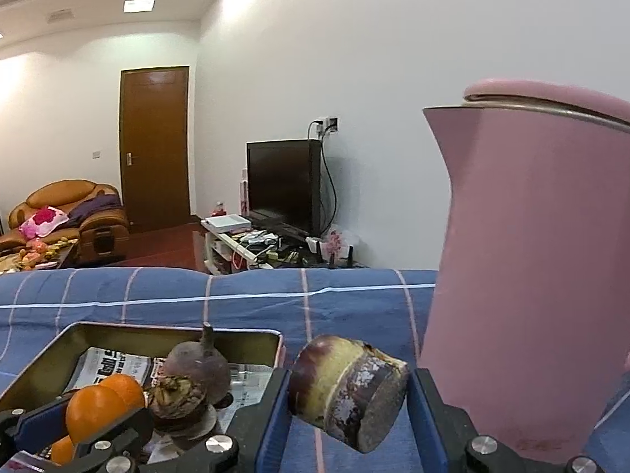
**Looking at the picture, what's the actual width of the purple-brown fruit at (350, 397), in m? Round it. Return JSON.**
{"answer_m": 0.04}

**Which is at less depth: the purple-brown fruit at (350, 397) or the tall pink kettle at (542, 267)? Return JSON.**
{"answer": "purple-brown fruit"}

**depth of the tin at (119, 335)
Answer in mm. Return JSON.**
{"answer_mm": 250}

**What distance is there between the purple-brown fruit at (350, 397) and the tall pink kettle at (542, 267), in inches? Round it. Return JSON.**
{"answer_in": 4}

